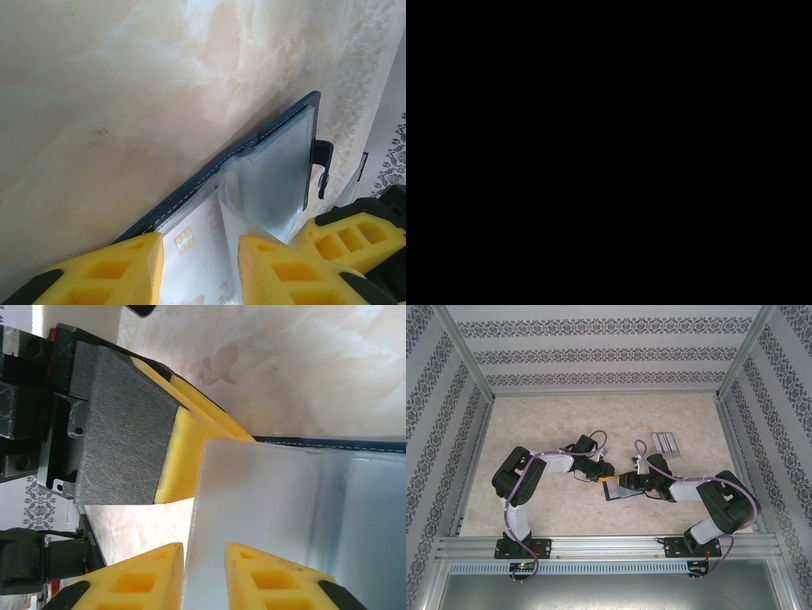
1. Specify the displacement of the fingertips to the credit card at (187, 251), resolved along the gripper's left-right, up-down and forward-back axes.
Travel 0.2 inches to the left, 0.7 inches down and 0.5 inches forward.
